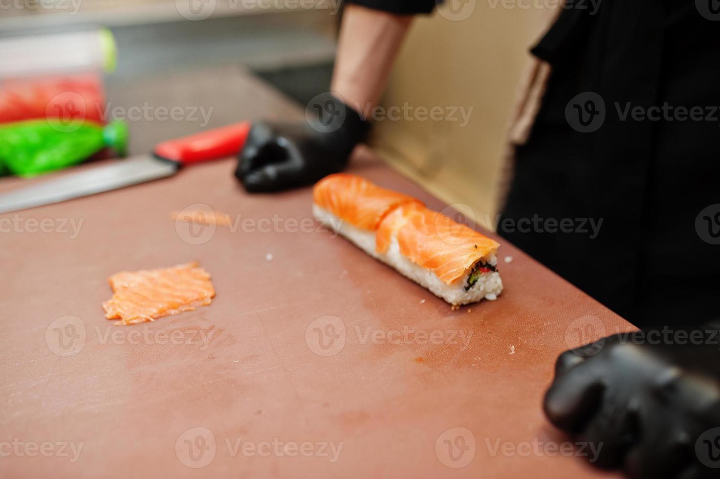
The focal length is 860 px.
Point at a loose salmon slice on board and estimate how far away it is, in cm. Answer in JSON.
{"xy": [158, 293], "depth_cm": 63.4}
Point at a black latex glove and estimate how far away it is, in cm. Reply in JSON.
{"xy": [301, 147], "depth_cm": 79.8}
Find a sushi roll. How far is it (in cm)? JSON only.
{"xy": [410, 238], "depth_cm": 63.2}
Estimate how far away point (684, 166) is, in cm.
64.1
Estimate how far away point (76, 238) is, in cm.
71.4
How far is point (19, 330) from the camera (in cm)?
60.3
